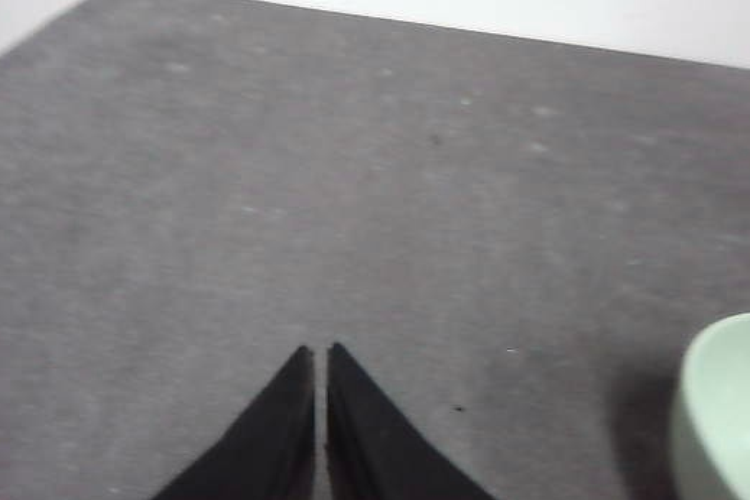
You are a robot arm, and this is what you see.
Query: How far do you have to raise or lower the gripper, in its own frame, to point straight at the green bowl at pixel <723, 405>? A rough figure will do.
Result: down by 9 centimeters
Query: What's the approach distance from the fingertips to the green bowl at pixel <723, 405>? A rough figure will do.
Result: ~10 centimeters
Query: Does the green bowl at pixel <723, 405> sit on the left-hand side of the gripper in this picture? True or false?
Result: false
